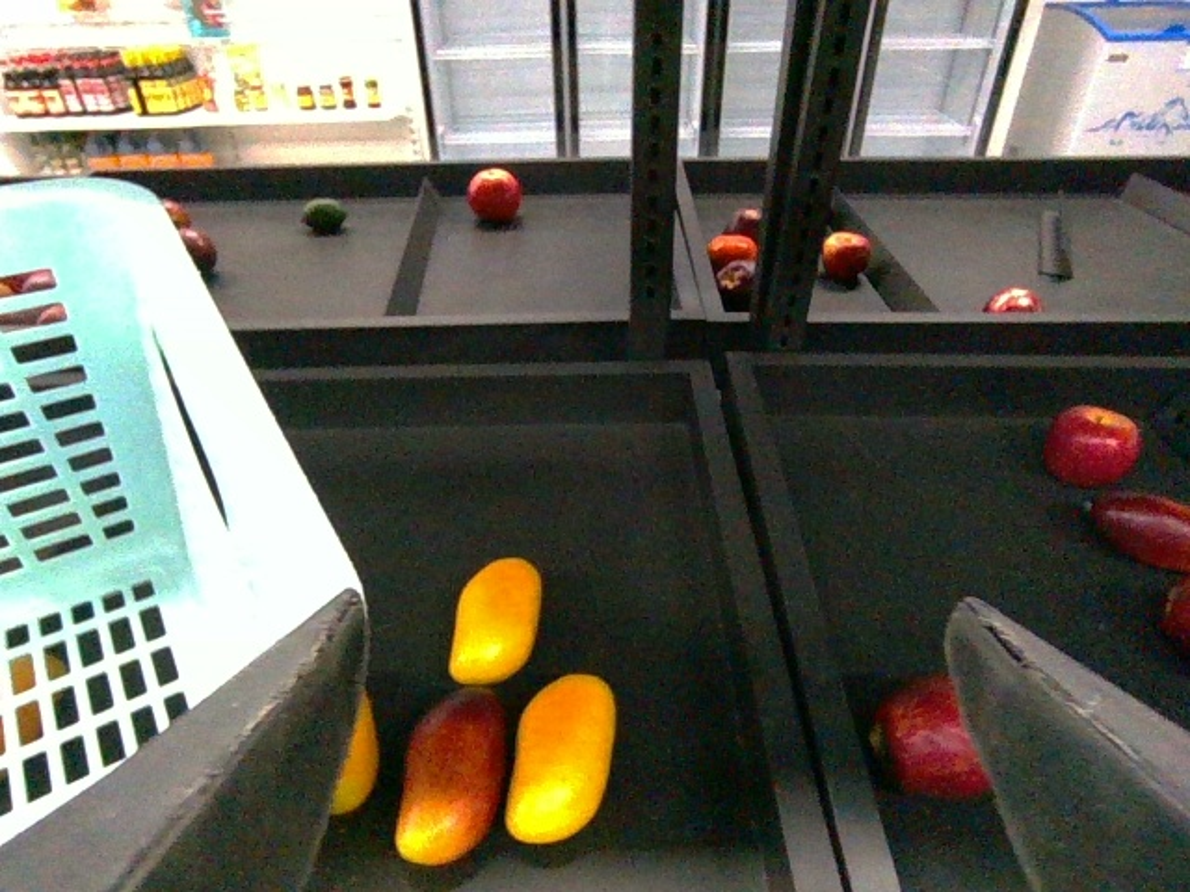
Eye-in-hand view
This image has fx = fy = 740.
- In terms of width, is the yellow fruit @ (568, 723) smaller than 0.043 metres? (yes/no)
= No.
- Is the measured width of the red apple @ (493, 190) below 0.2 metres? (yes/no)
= Yes.
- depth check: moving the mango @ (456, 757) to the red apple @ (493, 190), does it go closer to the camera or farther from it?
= farther
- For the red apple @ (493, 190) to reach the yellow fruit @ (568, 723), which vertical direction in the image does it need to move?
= down
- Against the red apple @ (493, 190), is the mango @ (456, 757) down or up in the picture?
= down
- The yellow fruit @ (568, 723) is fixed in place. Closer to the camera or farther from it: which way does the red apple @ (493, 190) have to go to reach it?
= closer
